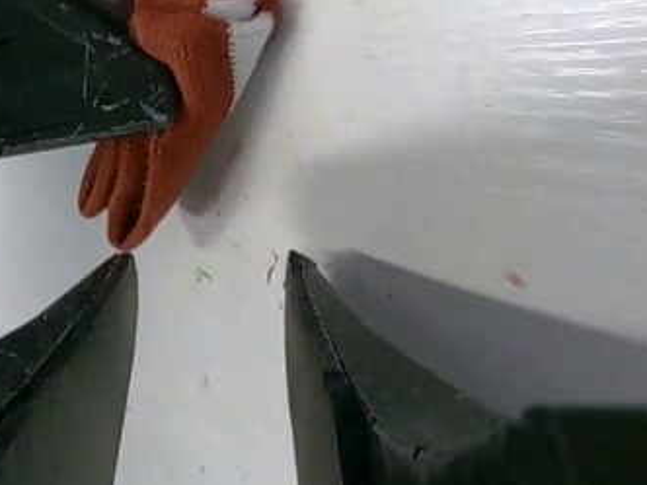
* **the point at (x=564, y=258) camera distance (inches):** 4.5
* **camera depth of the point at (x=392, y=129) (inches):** 5.2
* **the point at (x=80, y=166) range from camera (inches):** 9.4
